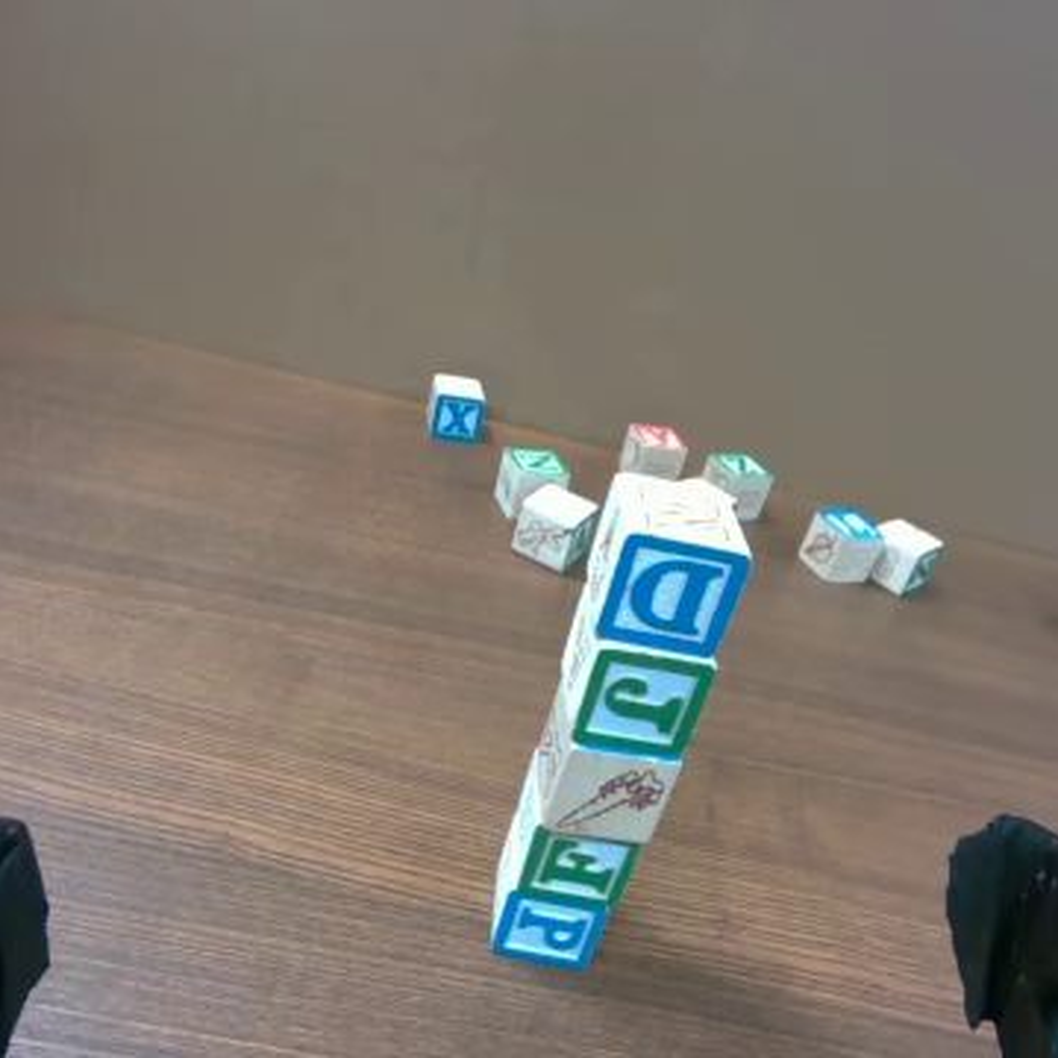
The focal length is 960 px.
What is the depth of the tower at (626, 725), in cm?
23.8
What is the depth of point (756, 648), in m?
0.458
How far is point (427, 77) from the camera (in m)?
0.532
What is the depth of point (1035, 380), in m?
0.583
